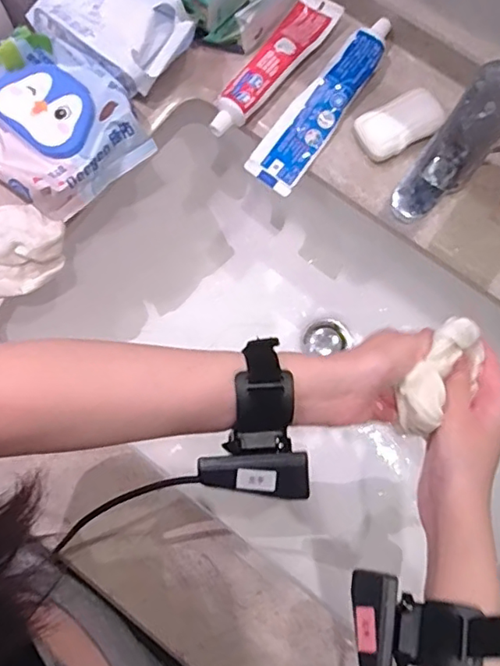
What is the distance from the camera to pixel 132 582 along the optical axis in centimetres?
45.4

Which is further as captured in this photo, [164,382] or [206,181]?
[206,181]

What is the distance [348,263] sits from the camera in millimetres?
690

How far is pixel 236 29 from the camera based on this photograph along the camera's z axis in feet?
1.783

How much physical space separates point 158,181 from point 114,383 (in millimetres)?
367

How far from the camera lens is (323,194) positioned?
679mm

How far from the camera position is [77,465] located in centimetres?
47.1

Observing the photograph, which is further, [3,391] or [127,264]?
[127,264]

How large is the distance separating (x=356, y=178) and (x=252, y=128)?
0.379ft

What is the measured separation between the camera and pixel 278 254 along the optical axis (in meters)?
0.699

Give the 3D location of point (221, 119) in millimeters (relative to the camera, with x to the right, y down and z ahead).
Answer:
(-28, -206, 534)

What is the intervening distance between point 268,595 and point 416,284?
40.0 cm

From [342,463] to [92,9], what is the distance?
1.774 ft

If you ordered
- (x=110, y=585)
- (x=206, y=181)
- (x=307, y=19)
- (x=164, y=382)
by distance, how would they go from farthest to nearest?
(x=206, y=181)
(x=307, y=19)
(x=110, y=585)
(x=164, y=382)

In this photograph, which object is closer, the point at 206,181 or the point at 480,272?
the point at 480,272

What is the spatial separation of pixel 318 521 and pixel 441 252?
0.303m

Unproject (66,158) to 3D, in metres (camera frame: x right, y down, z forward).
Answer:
(-0.164, -0.157, 0.499)

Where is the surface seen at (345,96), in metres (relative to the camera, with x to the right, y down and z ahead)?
(0.093, -0.229, 0.538)

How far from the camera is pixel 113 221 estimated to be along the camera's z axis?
601mm

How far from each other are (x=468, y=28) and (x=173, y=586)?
0.564 metres

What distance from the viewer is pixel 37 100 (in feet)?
1.683

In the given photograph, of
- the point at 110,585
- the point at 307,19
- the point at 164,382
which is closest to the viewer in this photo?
the point at 164,382

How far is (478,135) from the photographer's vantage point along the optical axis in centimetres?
39.2
